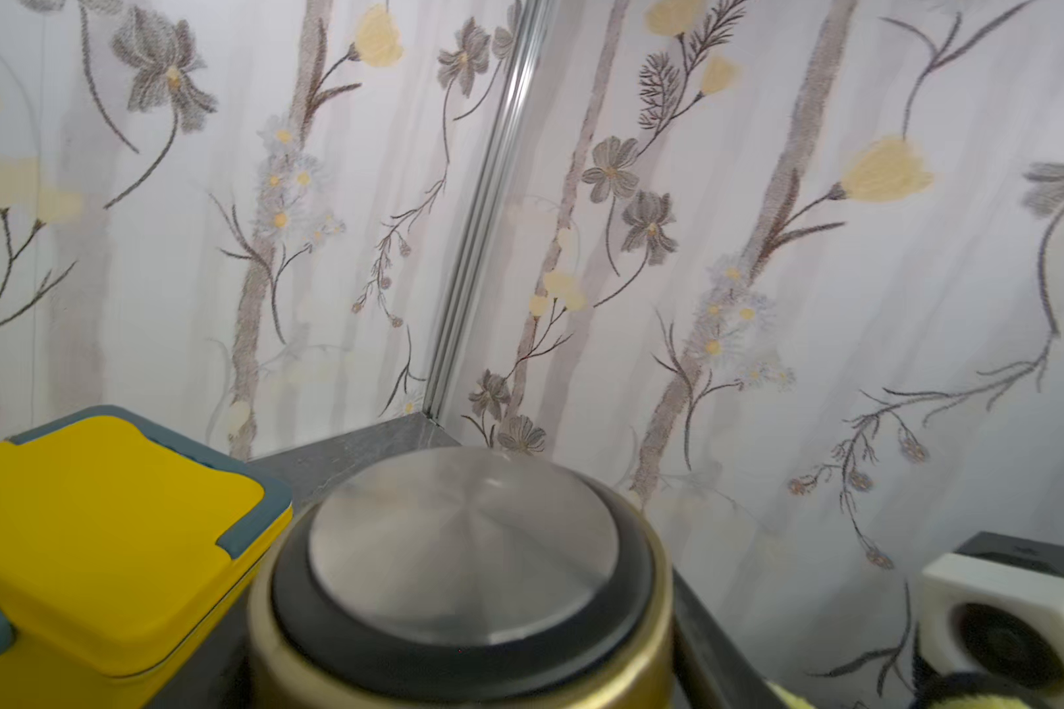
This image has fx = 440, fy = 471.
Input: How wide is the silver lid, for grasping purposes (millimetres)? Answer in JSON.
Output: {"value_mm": 51}
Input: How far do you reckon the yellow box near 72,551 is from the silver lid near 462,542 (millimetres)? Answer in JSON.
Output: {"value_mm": 333}
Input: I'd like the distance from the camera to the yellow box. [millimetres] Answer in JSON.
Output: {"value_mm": 272}
